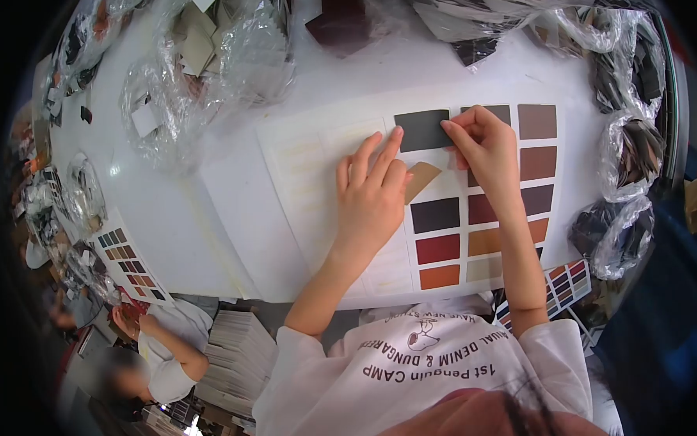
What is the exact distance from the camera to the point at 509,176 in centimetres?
20.6

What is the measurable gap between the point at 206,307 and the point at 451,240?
36.40 inches

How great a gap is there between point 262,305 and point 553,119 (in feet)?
6.680

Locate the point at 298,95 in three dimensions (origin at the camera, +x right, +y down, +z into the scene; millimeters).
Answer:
(-64, -152, 266)

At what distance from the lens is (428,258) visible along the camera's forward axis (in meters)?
0.355

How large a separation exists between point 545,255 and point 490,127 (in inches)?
11.20

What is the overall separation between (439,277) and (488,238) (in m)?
0.105

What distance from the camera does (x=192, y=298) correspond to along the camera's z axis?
2.498 feet

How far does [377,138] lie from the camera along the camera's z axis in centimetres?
26.2

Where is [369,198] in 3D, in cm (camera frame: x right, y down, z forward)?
(2.2, -2.1, 24.9)

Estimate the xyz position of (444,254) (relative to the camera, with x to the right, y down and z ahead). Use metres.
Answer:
(0.147, 0.056, 0.346)

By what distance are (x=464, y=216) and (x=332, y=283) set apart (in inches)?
8.08

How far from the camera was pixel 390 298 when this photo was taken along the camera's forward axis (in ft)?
1.343

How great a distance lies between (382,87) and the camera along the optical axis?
24.8cm

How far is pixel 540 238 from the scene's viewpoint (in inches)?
12.10

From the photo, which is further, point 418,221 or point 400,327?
point 418,221

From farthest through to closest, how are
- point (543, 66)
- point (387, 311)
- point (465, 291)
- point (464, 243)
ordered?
point (387, 311)
point (465, 291)
point (464, 243)
point (543, 66)

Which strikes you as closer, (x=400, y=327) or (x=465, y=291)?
(x=400, y=327)

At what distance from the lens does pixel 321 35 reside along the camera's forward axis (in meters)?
0.211

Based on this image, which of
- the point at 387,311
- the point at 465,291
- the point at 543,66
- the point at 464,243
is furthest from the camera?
the point at 387,311

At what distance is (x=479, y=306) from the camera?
37.8 cm

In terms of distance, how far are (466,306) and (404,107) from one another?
1.184 feet

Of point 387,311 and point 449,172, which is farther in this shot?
point 387,311
